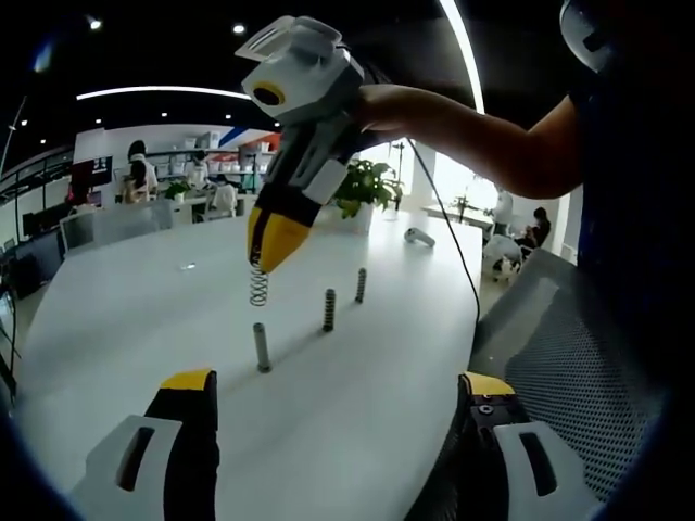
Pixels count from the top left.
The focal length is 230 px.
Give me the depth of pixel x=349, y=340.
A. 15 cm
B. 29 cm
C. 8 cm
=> B.
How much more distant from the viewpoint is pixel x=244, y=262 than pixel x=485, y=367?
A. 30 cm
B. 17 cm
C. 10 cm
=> A.
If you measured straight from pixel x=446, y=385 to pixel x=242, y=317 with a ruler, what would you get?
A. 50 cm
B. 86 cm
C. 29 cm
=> C.
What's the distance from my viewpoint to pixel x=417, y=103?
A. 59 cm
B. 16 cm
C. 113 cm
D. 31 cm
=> B.
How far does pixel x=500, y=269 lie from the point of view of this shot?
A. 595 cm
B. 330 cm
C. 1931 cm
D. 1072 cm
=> B.
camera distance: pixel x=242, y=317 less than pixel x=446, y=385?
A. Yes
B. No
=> B.
